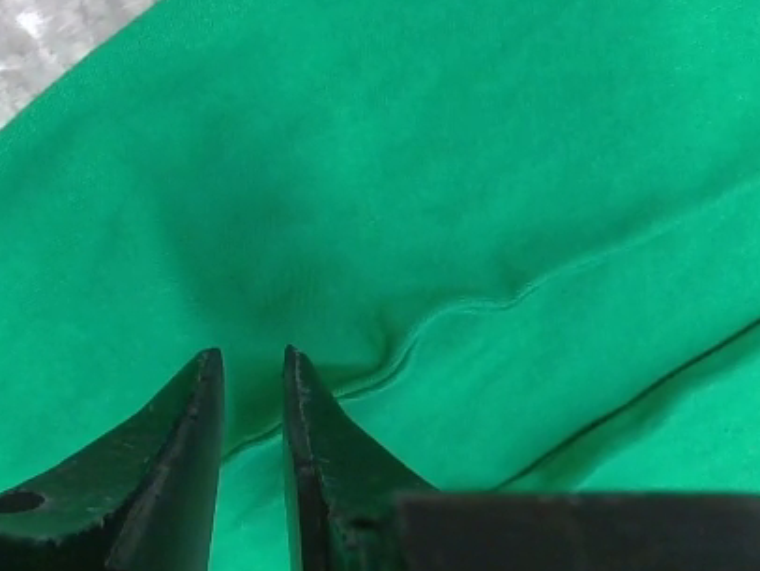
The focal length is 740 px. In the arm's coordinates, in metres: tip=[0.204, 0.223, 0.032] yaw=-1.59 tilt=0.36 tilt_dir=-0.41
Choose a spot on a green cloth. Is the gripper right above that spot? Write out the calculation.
Green cloth: at (496, 135)
Where the gripper would land: (242, 320)
Offset right in the image ≈ 0.053 m
Offset up in the image ≈ 0.040 m
Image right, in the arm's axes = (cos(yaw), sin(yaw)) = (cos(-1.59), sin(-1.59)) = (-0.019, -1.000)
Image up, in the arm's axes = (-sin(yaw), cos(yaw)) = (1.000, -0.019)
Move = offset right × image right + offset up × image up = 0.053 × (-0.019, -1.000) + 0.040 × (1.000, -0.019) = (0.039, -0.054) m
New position = tip + move = (0.204, 0.223) + (0.039, -0.054) = (0.243, 0.169) m
Distance to move = √(0.039² + (-0.054)²) = 0.067 m
Lined up (within 0.02 m)? 0.067 ≥ 0.02, so no
